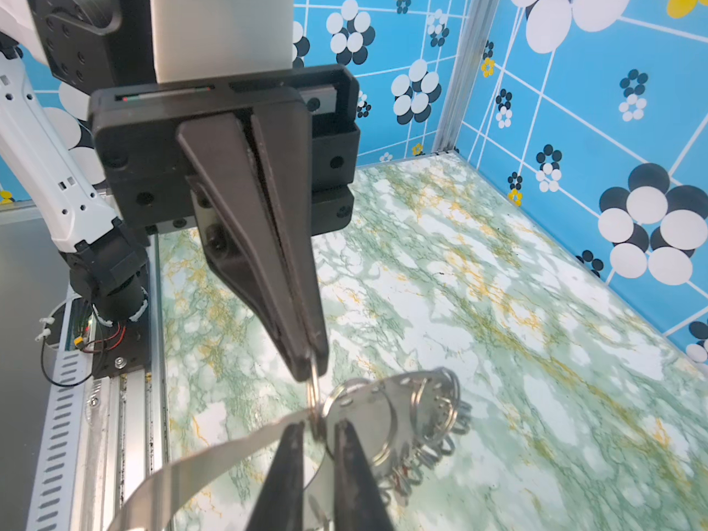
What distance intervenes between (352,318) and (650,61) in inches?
22.41

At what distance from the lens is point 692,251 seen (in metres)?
0.60

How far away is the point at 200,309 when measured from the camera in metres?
0.54

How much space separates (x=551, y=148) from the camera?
2.449ft

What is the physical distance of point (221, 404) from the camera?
459 mm

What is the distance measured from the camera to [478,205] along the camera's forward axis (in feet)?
2.61

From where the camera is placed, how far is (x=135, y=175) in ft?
0.39

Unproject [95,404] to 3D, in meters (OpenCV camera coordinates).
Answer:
(-0.316, 0.158, 0.435)

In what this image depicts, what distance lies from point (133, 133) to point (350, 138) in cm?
8.5

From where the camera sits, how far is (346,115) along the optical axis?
0.15m

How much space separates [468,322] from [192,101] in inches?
21.38

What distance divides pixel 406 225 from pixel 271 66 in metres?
0.61

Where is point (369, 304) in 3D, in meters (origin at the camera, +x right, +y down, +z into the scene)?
(0.023, 0.054, 0.590)

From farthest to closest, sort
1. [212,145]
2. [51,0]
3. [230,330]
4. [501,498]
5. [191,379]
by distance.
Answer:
[230,330] → [191,379] → [501,498] → [51,0] → [212,145]

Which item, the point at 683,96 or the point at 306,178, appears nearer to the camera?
the point at 306,178

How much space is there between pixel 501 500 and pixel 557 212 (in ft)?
1.73

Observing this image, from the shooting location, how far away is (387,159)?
96.0 cm

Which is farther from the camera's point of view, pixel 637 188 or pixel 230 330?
pixel 637 188

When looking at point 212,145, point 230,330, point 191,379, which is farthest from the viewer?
point 230,330

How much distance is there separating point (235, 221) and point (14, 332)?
0.58 m

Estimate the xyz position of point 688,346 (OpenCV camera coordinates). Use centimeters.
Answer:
(50.3, 11.2, 63.3)

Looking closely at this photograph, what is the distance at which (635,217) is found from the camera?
0.65 meters
